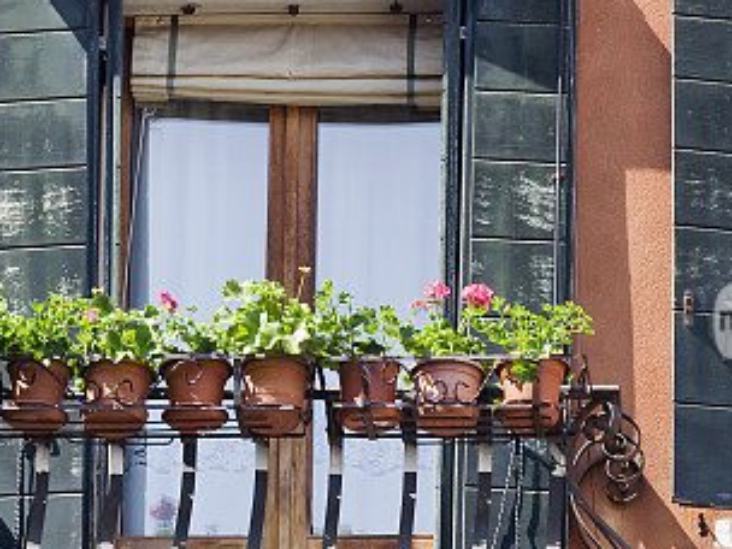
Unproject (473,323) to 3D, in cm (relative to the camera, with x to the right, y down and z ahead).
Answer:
(29, 14, 1014)

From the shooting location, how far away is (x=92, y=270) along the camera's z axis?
1072cm

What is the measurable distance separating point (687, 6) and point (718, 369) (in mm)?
1091

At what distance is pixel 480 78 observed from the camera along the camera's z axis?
35.4ft

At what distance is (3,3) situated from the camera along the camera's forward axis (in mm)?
11021

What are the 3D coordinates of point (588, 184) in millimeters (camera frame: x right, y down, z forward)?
(651, -264, 10787)

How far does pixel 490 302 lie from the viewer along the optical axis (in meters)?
10.2

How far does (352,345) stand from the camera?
1008 cm

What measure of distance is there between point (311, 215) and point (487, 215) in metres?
0.79

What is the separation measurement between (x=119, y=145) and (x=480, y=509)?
67.3 inches

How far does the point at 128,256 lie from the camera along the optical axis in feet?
36.6

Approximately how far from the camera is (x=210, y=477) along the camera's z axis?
1094 centimetres

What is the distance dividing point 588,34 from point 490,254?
0.79 m

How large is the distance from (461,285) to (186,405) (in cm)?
101

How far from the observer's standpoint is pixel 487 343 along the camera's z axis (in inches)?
401

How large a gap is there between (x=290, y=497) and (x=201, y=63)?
1364 mm

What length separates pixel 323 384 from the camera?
10192 mm

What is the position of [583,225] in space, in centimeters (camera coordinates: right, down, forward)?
(63, -14, 1075)
